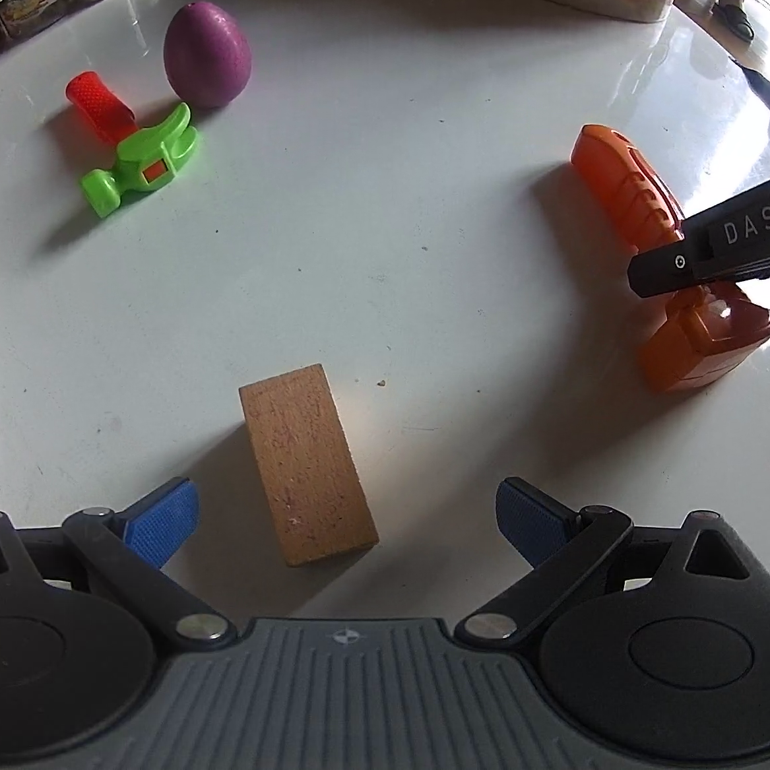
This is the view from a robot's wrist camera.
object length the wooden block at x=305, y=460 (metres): 0.059
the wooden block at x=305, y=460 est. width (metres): 0.028
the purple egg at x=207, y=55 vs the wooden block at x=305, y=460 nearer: wooden block
